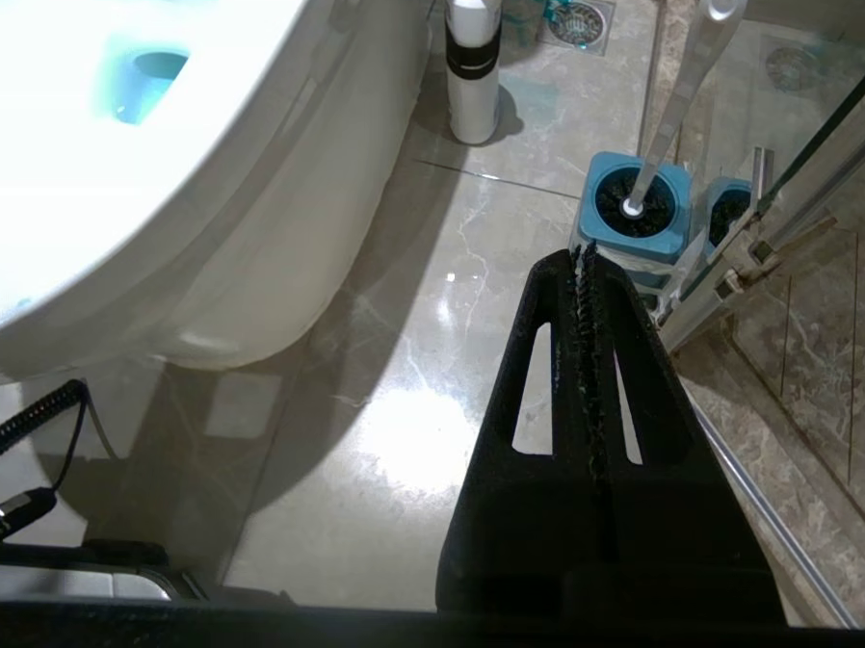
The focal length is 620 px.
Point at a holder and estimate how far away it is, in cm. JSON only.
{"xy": [637, 209], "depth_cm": 59.9}
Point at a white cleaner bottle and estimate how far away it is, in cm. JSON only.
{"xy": [473, 50], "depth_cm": 65.3}
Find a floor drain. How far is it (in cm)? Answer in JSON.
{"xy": [577, 20], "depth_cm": 90.2}
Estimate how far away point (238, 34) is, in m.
0.358
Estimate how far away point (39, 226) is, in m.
0.307
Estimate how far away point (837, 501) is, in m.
0.644
